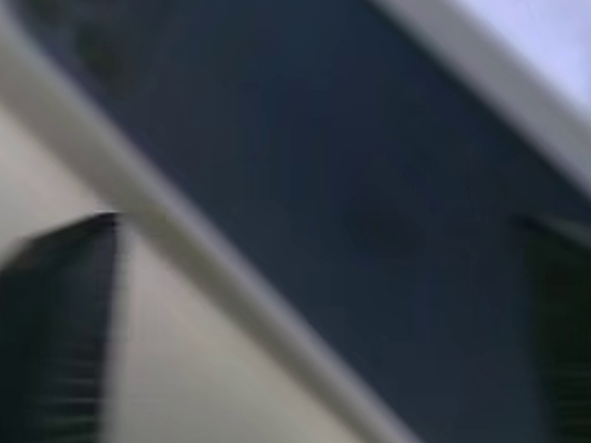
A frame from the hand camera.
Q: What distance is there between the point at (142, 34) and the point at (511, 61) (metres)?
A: About 0.085 metres apart.
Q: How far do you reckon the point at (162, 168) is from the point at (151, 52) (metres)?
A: Around 0.031 metres.
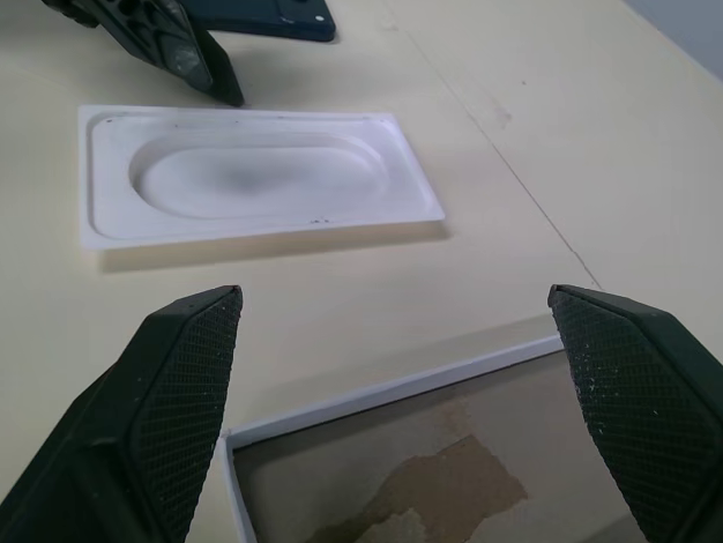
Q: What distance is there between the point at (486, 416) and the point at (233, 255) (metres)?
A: About 0.135 metres apart.
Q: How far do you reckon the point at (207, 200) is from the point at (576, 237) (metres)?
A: Around 0.226 metres.
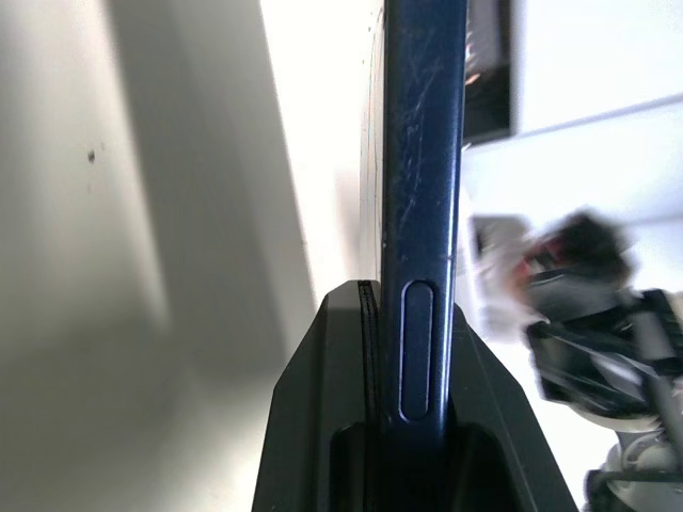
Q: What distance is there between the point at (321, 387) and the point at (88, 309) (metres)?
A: About 0.063 metres apart.
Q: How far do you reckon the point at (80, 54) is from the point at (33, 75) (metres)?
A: Around 0.015 metres.
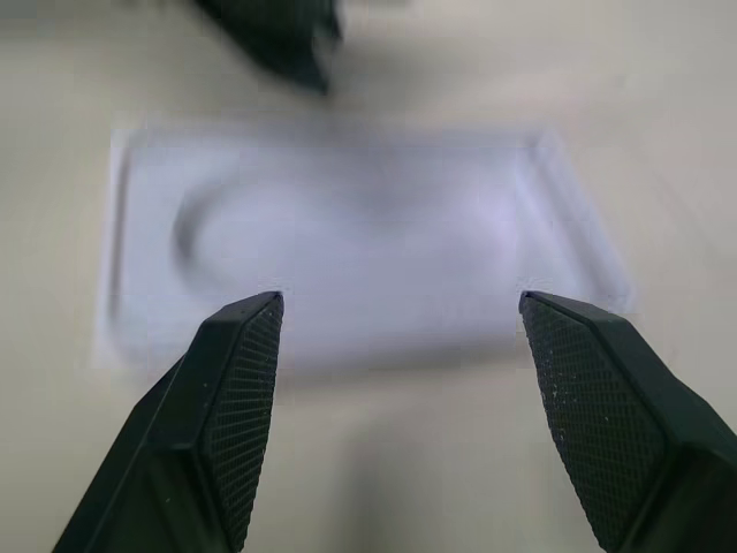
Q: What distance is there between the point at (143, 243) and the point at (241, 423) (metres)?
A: About 0.116 metres apart.
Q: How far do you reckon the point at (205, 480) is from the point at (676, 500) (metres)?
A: Around 0.061 metres.
